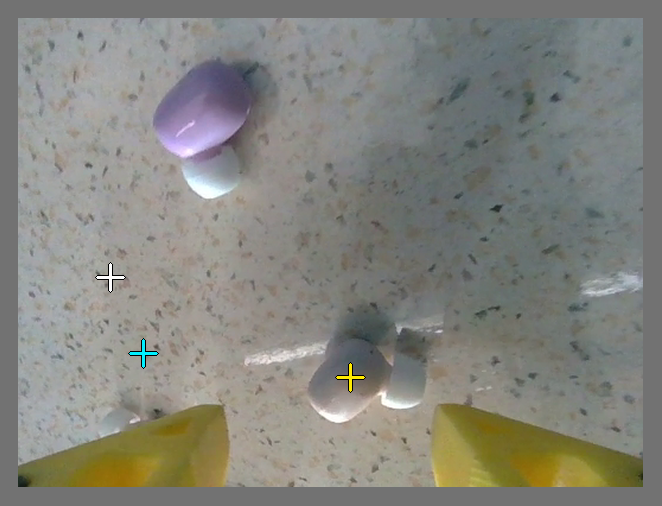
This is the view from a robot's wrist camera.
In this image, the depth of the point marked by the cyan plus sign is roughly 13.6 centimeters.
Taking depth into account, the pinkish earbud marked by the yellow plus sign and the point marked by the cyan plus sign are 7.0 centimeters apart.
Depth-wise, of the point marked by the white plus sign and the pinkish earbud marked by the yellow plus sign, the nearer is the pinkish earbud marked by the yellow plus sign.
